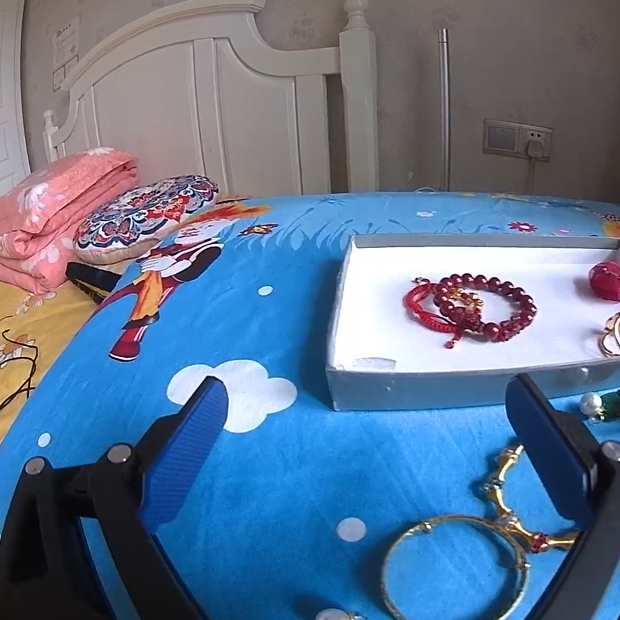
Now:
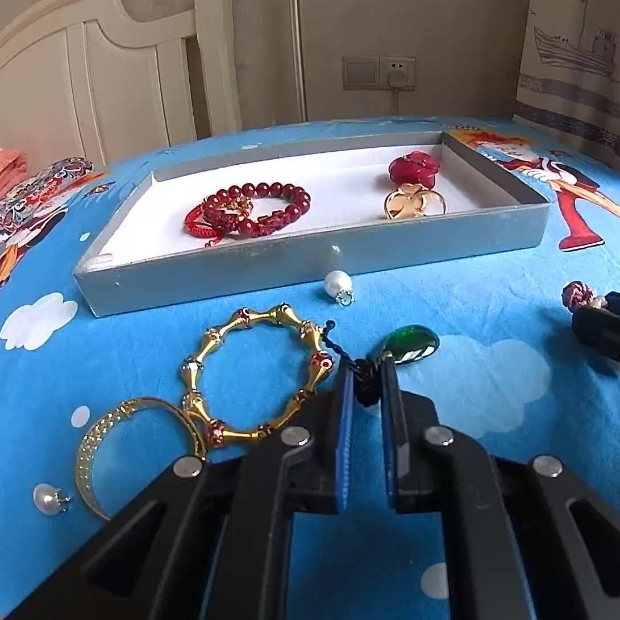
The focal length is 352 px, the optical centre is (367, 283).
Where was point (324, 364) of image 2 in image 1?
hidden
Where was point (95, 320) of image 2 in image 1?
[333, 413]
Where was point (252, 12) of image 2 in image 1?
[397, 60]
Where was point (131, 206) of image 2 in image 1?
[345, 277]
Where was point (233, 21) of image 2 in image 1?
[377, 66]
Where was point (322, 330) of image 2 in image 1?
hidden
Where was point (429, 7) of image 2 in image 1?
[567, 78]
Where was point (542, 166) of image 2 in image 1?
out of view
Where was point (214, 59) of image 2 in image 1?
[358, 103]
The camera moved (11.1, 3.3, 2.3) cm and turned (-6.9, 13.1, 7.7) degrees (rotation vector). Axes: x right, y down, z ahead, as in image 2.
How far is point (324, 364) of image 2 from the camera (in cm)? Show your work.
Same point in image 1: hidden, so can't triangulate
Depth ≈ 13.8 cm
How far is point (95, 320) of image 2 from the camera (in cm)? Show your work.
Same point in image 1: (333, 413)
Lens distortion: too large to triangulate
Depth ≈ 16.4 cm
